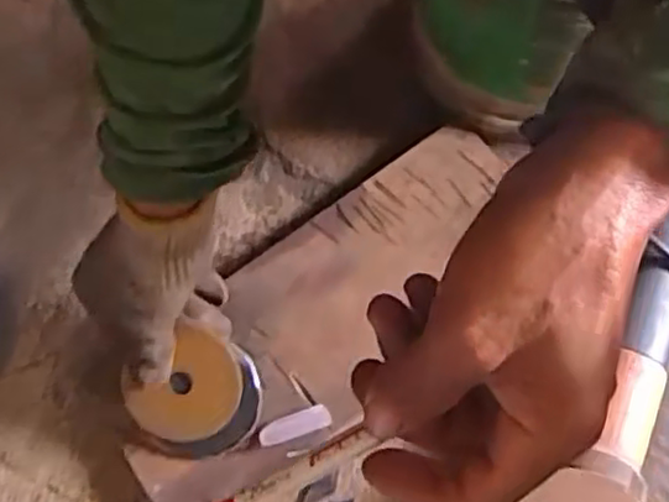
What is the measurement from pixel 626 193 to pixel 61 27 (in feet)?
1.962

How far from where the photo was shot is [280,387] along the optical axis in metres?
0.556

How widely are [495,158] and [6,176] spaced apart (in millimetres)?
380

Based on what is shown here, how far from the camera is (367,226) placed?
0.603 m

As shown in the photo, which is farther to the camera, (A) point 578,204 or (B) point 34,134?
(B) point 34,134

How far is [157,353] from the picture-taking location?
20.09 inches

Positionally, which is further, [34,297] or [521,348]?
[34,297]

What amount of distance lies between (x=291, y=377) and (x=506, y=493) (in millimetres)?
313

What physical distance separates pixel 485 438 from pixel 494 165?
38.3 centimetres

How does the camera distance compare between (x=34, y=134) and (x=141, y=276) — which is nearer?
(x=141, y=276)

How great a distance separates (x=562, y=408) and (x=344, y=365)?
0.335 meters

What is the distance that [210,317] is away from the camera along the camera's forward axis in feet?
1.839

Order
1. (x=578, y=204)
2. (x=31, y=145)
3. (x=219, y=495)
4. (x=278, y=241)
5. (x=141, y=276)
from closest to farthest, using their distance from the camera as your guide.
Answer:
(x=578, y=204)
(x=141, y=276)
(x=219, y=495)
(x=278, y=241)
(x=31, y=145)

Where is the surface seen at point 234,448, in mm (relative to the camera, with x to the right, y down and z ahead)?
(-66, 130, 538)

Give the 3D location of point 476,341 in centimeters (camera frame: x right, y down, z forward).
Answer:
(4.1, 2.6, 23.3)

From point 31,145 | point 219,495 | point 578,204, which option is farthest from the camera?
point 31,145

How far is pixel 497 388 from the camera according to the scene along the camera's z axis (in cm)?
25.4

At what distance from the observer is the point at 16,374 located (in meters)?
0.588

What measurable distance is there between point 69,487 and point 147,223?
21.8 cm

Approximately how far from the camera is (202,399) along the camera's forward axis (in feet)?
1.843

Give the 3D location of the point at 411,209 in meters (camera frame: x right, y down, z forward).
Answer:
(0.057, -0.031, 0.609)

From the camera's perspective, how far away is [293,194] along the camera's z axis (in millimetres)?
637

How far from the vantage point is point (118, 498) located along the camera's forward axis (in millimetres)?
549
